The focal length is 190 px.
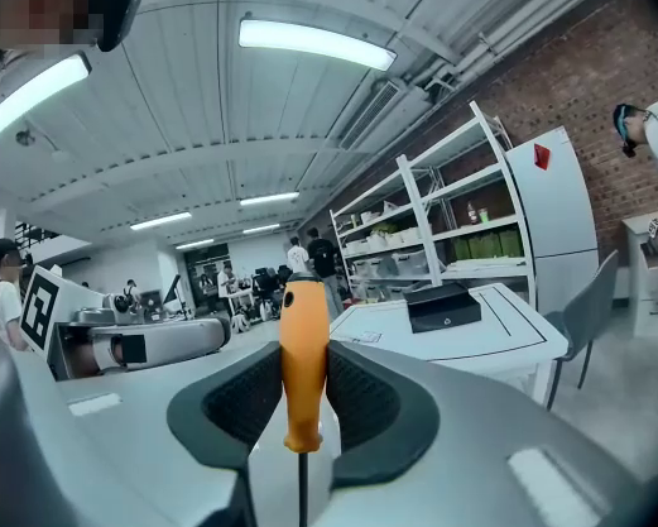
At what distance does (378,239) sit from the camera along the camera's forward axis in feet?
9.233

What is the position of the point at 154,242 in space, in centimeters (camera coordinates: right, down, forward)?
(-468.5, -48.3, 388.3)

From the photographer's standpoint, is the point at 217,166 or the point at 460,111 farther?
the point at 217,166

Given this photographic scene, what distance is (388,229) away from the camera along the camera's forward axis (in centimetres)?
282.1

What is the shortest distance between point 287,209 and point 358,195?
2279 millimetres

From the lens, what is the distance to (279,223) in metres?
5.385

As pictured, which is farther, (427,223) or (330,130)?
(330,130)

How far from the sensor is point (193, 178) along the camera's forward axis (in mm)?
2464

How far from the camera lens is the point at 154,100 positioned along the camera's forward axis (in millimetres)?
942

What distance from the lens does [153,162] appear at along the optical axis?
1.615 meters

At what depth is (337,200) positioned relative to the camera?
4.711 m

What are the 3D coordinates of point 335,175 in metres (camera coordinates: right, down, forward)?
(0.181, -2.053, 4.159)

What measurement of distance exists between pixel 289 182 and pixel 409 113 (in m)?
2.754

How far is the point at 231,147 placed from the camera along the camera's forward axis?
2.056 meters

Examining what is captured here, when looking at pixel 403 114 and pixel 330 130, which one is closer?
pixel 403 114

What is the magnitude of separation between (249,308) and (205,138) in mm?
3433

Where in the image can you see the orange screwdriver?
[305,354]

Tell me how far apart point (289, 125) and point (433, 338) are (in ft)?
8.863
